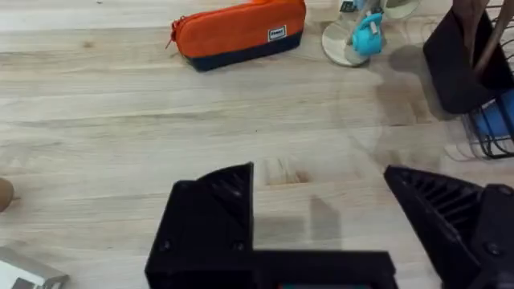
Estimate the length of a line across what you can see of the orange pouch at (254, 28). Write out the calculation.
Physical size ≈ 22.8 cm
Edge pixels: (179, 47), (304, 16)
Apparent size = √((304 − 179)² + (47 − 16)²) = 129 px
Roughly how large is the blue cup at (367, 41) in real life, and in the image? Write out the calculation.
Physical size ≈ 6.3 cm
Edge pixels: (367, 16), (367, 55)
Apparent size = 55 − 16 = 39 px
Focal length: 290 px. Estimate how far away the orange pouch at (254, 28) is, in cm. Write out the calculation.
Distance = focal length × physical size / apparent size = 290 × 22.8 / 129 = 51.3 cm
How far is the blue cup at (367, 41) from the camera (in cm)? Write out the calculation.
Distance = focal length × physical size / apparent size = 290 × 6.3 / 39 = 46.8 cm
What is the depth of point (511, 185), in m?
0.508
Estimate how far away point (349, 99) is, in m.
0.540
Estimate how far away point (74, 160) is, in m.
0.485
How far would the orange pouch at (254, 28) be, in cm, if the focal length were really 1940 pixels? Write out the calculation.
Distance = focal length × physical size / apparent size = 1940 × 22.8 / 129 = 342.9 cm
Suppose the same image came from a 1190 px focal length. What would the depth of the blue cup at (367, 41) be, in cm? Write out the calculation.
Distance = focal length × physical size / apparent size = 1190 × 6.3 / 39 = 192.2 cm
